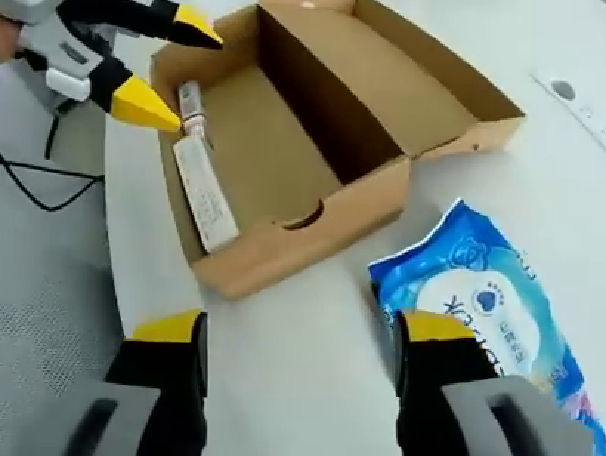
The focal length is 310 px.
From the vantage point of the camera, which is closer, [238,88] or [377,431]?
[377,431]

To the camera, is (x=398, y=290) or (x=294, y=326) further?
(x=294, y=326)

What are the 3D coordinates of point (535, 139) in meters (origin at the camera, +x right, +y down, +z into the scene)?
(0.256, -0.084, 0.261)

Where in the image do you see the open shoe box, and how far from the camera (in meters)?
(315, 131), 0.315 meters

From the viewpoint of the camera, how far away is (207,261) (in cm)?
17.9

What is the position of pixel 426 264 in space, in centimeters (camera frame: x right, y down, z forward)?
(8.7, 2.8, 20.9)

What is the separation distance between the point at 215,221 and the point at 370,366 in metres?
0.158

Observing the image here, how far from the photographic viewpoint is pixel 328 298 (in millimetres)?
246

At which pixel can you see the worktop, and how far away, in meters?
(315, 345), 0.232 meters

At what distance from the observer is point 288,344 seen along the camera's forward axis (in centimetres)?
23.6

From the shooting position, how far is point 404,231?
0.840ft

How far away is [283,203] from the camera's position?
0.287 metres

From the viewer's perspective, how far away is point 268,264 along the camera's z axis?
0.215 metres

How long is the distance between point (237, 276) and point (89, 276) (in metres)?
0.217

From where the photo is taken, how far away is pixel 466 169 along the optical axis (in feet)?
0.875

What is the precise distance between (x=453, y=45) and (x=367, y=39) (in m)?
0.137

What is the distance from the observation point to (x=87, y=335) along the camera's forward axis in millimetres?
255

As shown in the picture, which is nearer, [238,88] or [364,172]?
[364,172]

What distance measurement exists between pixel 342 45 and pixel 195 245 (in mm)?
242
